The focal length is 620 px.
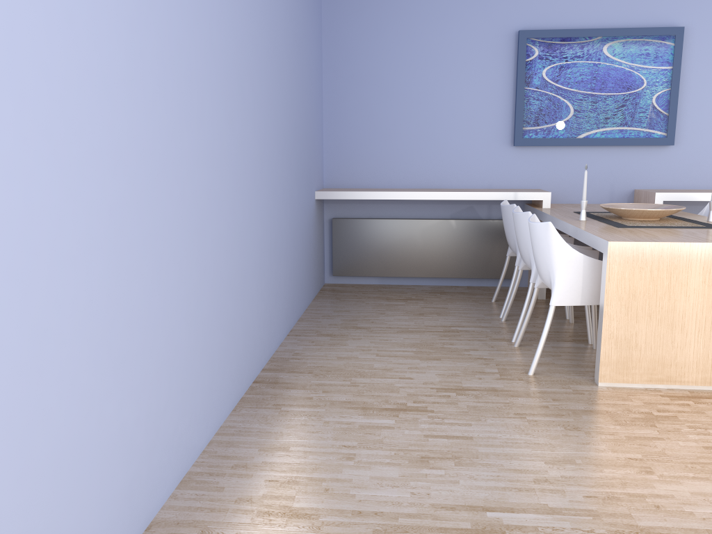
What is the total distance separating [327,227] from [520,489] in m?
3.57

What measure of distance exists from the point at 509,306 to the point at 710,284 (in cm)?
145

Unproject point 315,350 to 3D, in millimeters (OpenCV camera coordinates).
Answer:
(-238, 486, 3605)

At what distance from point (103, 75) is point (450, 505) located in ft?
5.39

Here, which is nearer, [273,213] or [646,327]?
[646,327]

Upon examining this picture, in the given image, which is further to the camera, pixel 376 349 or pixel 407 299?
pixel 407 299

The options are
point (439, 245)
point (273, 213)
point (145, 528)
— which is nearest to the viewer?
point (145, 528)

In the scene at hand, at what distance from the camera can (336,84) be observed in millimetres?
5171

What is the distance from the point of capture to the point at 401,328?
4.05 metres

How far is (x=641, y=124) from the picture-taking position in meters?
4.93

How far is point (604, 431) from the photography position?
2535 millimetres

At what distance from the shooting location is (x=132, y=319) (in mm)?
1768

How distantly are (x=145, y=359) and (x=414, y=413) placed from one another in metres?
1.29

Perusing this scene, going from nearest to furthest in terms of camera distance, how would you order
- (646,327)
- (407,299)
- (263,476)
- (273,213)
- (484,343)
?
(263,476)
(646,327)
(273,213)
(484,343)
(407,299)

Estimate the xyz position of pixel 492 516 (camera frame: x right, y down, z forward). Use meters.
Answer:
(0.43, 0.78, 1.94)

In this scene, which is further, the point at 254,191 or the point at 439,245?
the point at 439,245

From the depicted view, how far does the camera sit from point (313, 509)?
6.50ft

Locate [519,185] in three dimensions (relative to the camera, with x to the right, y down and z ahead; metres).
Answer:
(1.37, -0.68, 5.17)

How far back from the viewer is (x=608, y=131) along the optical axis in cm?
496

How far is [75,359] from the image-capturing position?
4.84ft

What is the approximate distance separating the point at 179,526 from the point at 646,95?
466cm

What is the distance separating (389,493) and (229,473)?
581 millimetres

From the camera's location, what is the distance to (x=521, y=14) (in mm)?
4932
